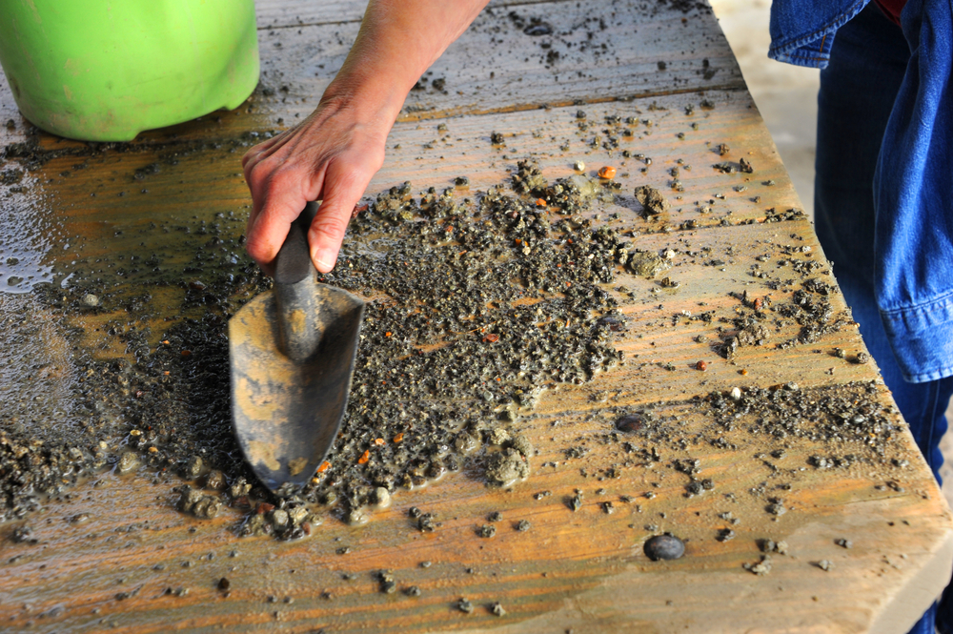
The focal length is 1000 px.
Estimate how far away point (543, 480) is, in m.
0.593
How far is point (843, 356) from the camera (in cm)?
64.8
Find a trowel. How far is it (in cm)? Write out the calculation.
Position in the image: (292, 365)
Edges: (277, 491), (312, 202)
Apparent size = √((312 − 277)² + (491 − 202)²) = 291 px
Actual size ≈ 18.5 cm
Distance from the camera = focal length × actual size ÷ apparent size = 1000 × 18.5 ÷ 291 = 63.6 cm
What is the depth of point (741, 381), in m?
0.635
